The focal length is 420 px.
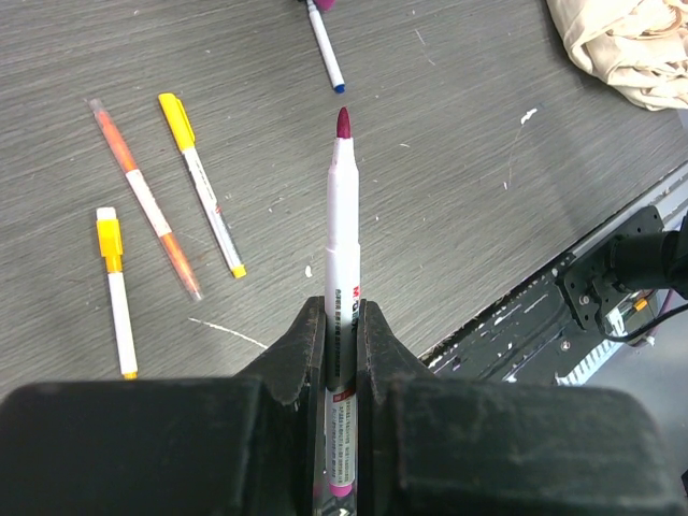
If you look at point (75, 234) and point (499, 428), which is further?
point (75, 234)

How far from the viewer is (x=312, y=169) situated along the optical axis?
350 millimetres

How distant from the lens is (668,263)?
424 mm

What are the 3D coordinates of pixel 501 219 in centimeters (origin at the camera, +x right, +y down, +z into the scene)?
(16.1, -4.1, 43.1)

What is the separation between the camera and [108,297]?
28.1cm

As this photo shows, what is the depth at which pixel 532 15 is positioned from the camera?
1.565 feet

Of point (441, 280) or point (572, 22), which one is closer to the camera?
point (441, 280)

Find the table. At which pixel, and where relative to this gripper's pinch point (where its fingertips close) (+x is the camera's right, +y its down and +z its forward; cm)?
(483, 194), offset (14.2, -8.3, 27.4)

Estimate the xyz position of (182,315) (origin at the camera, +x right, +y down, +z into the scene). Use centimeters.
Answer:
(-11.5, 3.9, 29.9)

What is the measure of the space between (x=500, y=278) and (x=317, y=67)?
266mm

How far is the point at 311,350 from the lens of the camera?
0.319 feet

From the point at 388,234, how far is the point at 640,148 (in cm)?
40.0

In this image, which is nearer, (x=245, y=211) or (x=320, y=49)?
(x=245, y=211)

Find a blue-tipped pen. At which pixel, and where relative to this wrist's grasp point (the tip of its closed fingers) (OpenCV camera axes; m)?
(325,44), offset (-0.014, -0.202, 0.210)

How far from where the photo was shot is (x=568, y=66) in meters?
0.494

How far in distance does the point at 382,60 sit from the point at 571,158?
255 mm

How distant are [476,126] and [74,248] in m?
0.371

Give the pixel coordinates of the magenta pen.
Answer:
(342, 215)

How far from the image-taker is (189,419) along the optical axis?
0.033 metres

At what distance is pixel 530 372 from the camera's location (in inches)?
16.71
